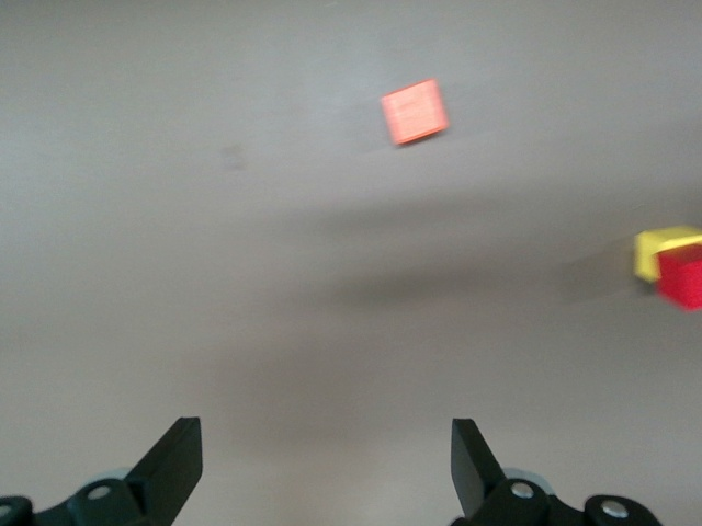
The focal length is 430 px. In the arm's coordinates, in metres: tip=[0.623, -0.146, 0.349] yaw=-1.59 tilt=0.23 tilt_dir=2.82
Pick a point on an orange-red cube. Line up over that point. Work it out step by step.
Orange-red cube: pixel (415, 114)
Going straight down, the gripper lands at: (366, 228)
Gap right in the picture ≈ 0.052 m
Gap up in the picture ≈ 0.125 m
Picture right, in the arm's axes = (cos(yaw), sin(yaw)) = (cos(-1.59), sin(-1.59)) = (-0.019, -1.000)
Picture up, in the arm's axes = (-sin(yaw), cos(yaw)) = (1.000, -0.019)
Move = gap right * picture right + gap up * picture up = 0.052 * (-0.019, -1.000) + 0.125 * (1.000, -0.019) = (0.124, -0.054) m
New position = tip + move = (0.623, -0.146) + (0.124, -0.054) = (0.747, -0.200) m
Length of the move = sqrt(0.124^2 + (-0.054)^2) = 0.135 m
Already lined up (within 0.02 m)? 0.135 >= 0.02, so no
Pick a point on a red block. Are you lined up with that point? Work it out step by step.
Red block: pixel (681, 263)
Going straight down, the gripper lands at: (366, 228)
Gap right in the picture ≈ 0.307 m
Gap up in the picture ≈ -0.015 m
Picture right, in the arm's axes = (cos(yaw), sin(yaw)) = (cos(-1.59), sin(-1.59)) = (-0.019, -1.000)
Picture up, in the arm's axes = (-sin(yaw), cos(yaw)) = (1.000, -0.019)
Move = gap right * picture right + gap up * picture up = 0.307 * (-0.019, -1.000) + (-0.015) * (1.000, -0.019) = (-0.021, -0.307) m
New position = tip + move = (0.623, -0.146) + (-0.021, -0.307) = (0.602, -0.453) m
Length of the move = sqrt((-0.021)^2 + (-0.307)^2) = 0.308 m
Lined up (within 0.02 m)? 0.308 >= 0.02, so no
